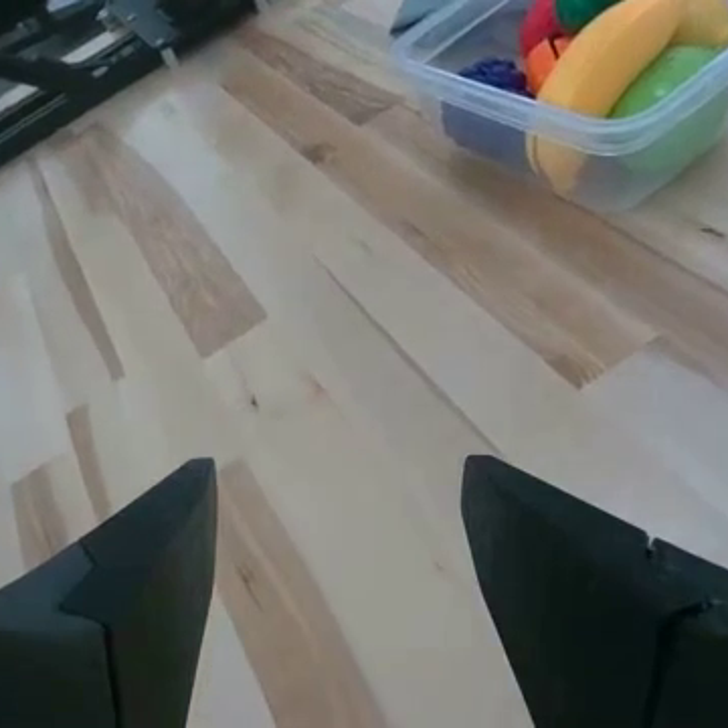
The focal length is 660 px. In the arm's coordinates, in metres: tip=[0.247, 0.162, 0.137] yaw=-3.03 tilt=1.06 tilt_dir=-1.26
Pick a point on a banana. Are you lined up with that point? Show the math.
Banana: at (621, 41)
Spot straight below the gripper: (466, 688)
Offset right in the picture ~ 0.125 m
Offset up in the picture ~ 0.254 m
Picture right, in the arm's axes = (cos(yaw), sin(yaw)) = (cos(-3.03), sin(-3.03)) = (-0.994, -0.111)
Picture up, in the arm's axes = (-sin(yaw), cos(yaw)) = (0.111, -0.994)
Move = offset right * picture right + offset up * picture up = 0.125 * (-0.994, -0.111) + 0.254 * (0.111, -0.994) = (-0.096, -0.266) m
Target = tip + move = (0.247, 0.162) + (-0.096, -0.266) = (0.151, -0.104) m
Length of the move = sqrt((-0.096)**2 + (-0.266)**2) = 0.283 m
Lined up (within 0.02 m)? 0.283 >= 0.02, so no
